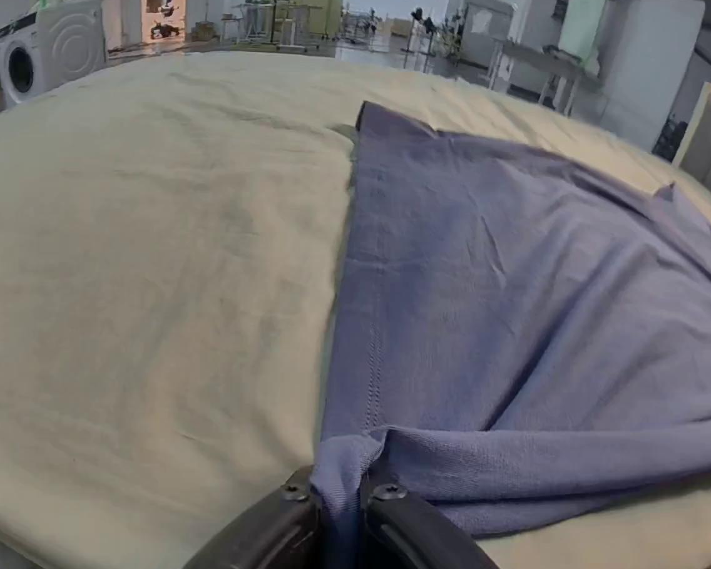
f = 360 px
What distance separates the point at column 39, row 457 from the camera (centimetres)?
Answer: Approx. 8.7 centimetres
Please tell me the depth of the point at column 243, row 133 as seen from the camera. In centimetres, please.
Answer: Approx. 32.3 centimetres
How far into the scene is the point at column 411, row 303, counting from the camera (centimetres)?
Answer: Approx. 17.2 centimetres
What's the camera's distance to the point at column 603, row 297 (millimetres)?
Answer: Approx. 193 millimetres
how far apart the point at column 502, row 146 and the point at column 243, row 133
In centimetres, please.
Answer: Approx. 27.5 centimetres
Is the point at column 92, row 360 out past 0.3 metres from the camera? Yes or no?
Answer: No
